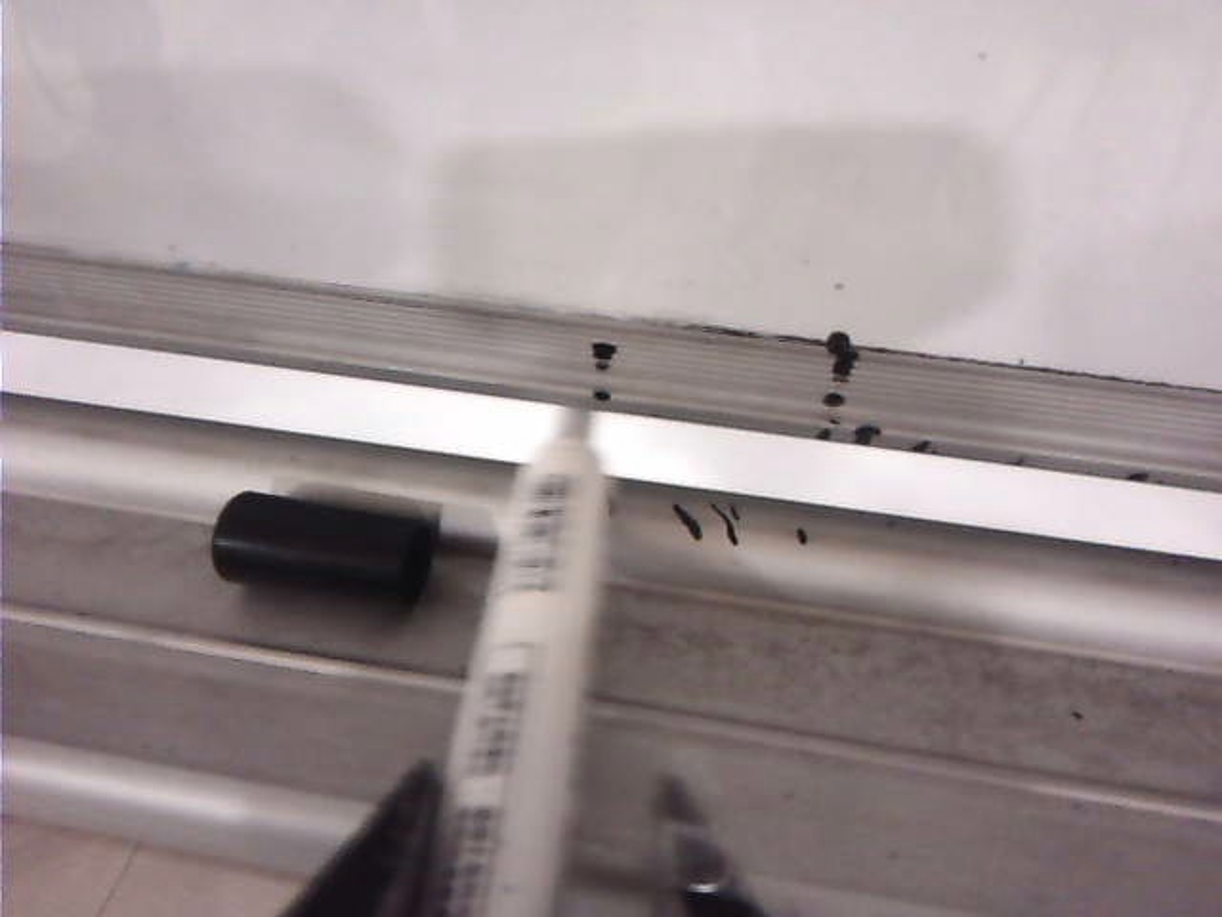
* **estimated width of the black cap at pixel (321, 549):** 0.015 metres
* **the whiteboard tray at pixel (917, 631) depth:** 0.144 metres
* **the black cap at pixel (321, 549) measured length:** 0.036 metres
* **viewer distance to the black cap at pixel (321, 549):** 0.145 metres
